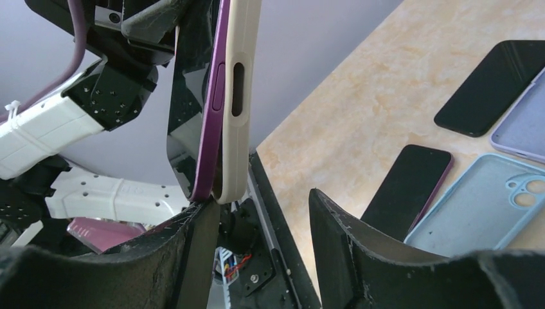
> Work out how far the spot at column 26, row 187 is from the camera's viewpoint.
36.7 cm
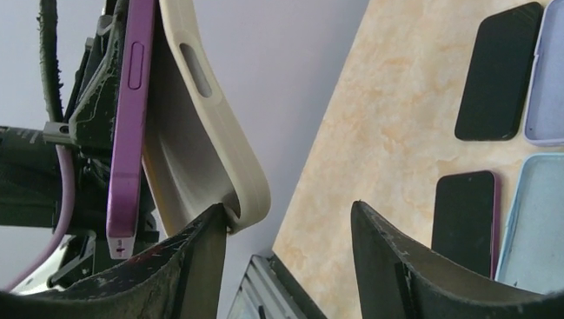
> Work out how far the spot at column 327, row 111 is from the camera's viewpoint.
69.7 cm
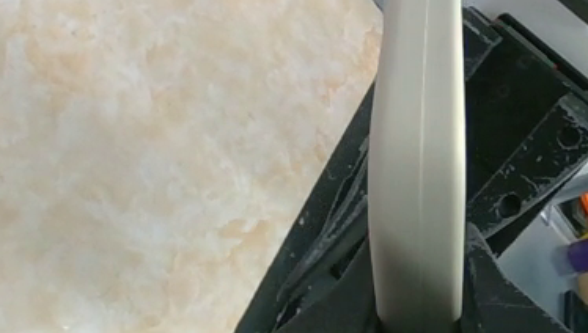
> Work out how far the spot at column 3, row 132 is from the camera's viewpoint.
44.7 cm
